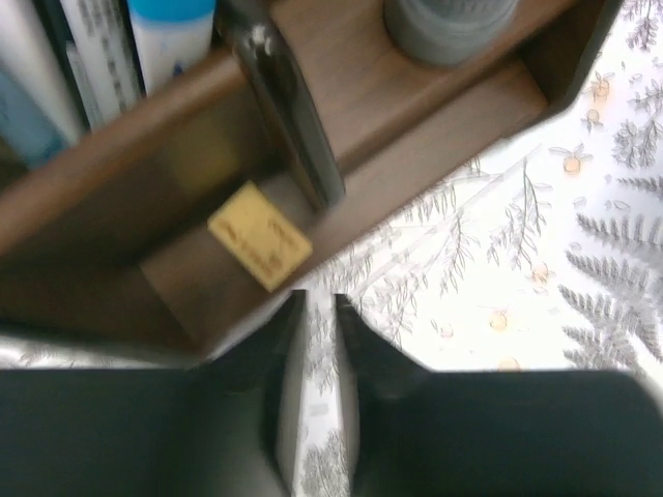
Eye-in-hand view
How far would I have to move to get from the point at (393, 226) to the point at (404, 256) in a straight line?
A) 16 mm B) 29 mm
A)
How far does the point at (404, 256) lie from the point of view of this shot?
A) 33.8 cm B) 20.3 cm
B)
